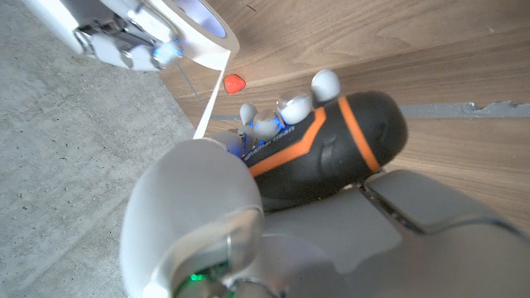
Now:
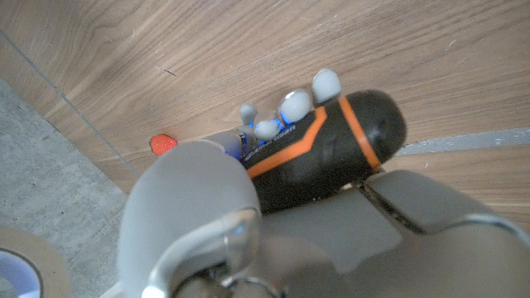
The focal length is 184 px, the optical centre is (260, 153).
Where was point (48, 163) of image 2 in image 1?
[146, 93]
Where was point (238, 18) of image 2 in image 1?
out of view
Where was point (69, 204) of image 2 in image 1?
[158, 128]
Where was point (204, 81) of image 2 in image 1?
[282, 17]
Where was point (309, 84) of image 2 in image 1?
[402, 17]
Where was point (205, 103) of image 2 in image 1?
[279, 42]
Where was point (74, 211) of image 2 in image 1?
[161, 135]
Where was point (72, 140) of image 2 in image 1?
[162, 76]
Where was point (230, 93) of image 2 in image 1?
[307, 31]
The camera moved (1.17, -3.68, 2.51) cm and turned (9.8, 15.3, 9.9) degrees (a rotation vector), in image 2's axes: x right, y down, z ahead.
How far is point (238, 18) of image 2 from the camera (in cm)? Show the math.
Same point in image 1: out of view, so can't triangulate
Estimated depth ≈ 21.2 cm
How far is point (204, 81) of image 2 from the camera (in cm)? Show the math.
Same point in image 1: (282, 17)
Lens distortion: small, but non-square pixels can throw off triangulation
Estimated depth ≈ 28.1 cm
